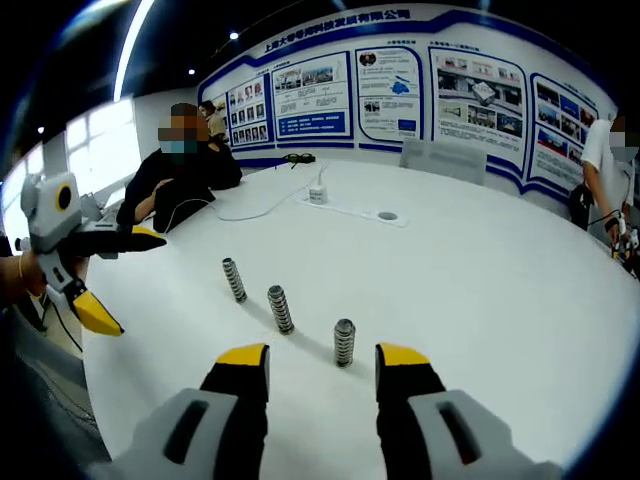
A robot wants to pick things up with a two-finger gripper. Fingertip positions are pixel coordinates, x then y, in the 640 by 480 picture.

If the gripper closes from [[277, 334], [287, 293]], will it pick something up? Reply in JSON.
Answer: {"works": true}

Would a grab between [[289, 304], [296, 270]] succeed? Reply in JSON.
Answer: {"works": false, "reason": "finger_hits_object"}

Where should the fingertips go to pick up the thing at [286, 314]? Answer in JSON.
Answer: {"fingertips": [[254, 322], [307, 303]]}

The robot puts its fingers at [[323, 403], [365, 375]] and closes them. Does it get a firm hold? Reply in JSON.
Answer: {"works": false, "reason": "misses"}

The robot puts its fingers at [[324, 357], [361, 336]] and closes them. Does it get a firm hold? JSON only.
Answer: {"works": true}

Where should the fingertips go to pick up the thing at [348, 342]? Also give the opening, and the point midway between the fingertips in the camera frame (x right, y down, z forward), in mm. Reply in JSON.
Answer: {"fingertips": [[320, 345], [367, 346]], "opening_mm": 38, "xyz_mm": [16, 80, 156]}

